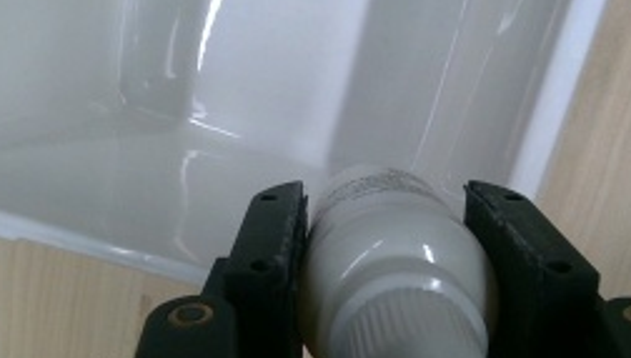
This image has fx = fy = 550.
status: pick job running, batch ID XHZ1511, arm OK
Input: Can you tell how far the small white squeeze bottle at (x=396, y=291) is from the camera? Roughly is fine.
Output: 0.07 m
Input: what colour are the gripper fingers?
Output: The gripper fingers are black.
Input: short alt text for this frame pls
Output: Gripper holding a capped bottle over a plastic bin
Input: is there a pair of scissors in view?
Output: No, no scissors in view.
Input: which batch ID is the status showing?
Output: The batch ID is XHZ1511.
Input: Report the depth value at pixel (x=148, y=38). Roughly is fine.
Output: 0.26 m
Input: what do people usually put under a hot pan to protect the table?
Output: A trivet or heat mat
